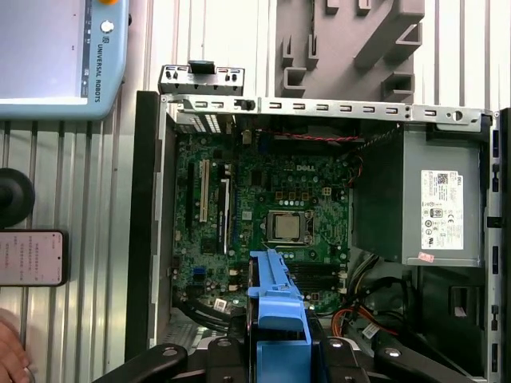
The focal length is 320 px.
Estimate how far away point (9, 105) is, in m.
0.427
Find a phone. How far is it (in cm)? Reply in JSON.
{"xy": [33, 254], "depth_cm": 43.8}
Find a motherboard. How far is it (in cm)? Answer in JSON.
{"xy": [247, 199], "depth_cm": 44.6}
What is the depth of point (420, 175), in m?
0.310
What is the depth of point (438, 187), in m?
0.310
